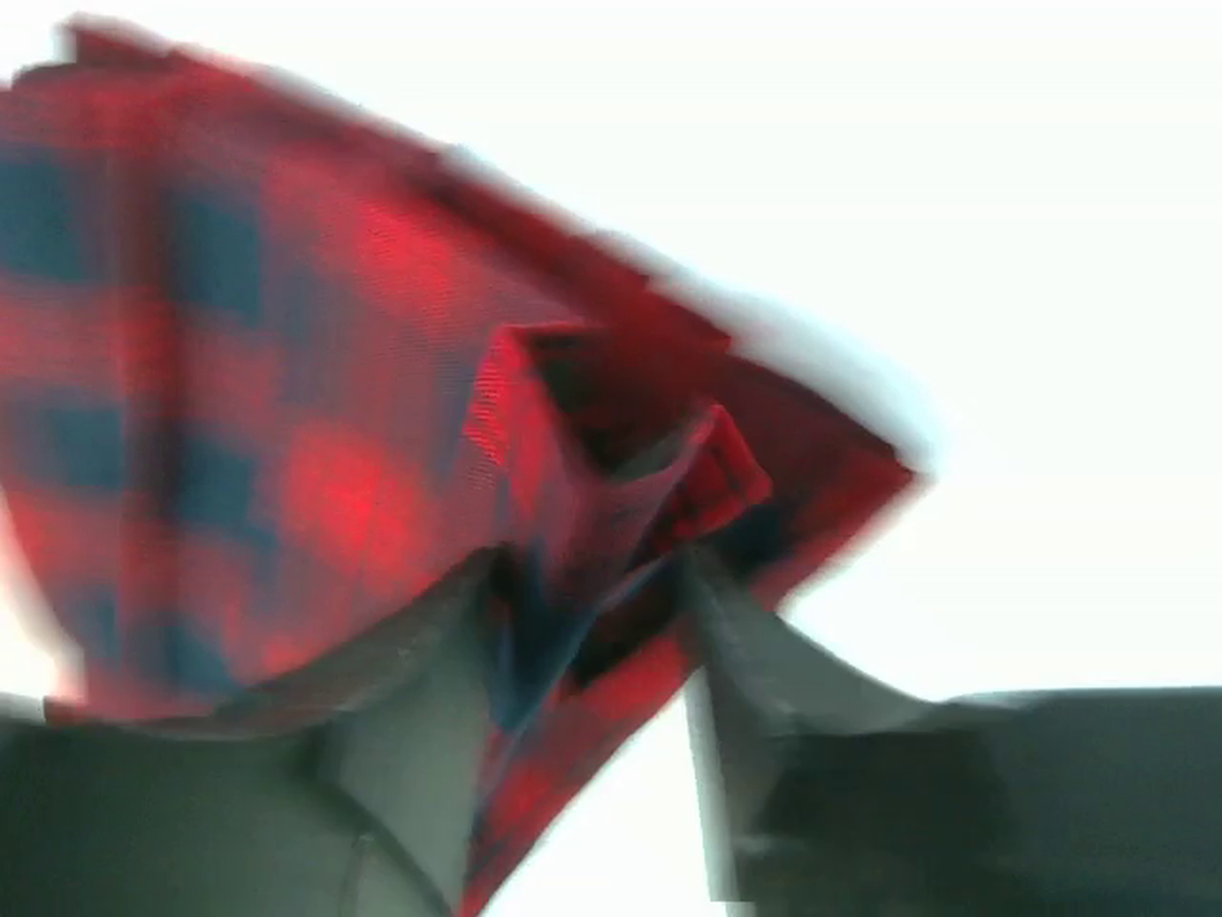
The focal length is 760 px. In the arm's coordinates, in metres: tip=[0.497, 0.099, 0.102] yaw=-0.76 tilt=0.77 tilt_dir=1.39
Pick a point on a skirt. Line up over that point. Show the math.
Skirt: pixel (325, 383)
Where the gripper would land: (588, 561)
Offset right in the picture ≈ -0.098 m
Offset up in the picture ≈ 0.025 m
Picture right, in the arm's axes = (cos(yaw), sin(yaw)) = (cos(-0.76), sin(-0.76)) = (0.725, -0.689)
Picture up, in the arm's axes = (-sin(yaw), cos(yaw)) = (0.689, 0.725)
Move = offset right × picture right + offset up × picture up = -0.098 × (0.725, -0.689) + 0.025 × (0.689, 0.725) = (-0.054, 0.086) m
Goal = tip + move = (0.497, 0.099) + (-0.054, 0.086) = (0.443, 0.185) m
Length of the move = √((-0.054)² + 0.086²) = 0.102 m
Already lined up (within 0.02 m)? 0.102 ≥ 0.02, so no
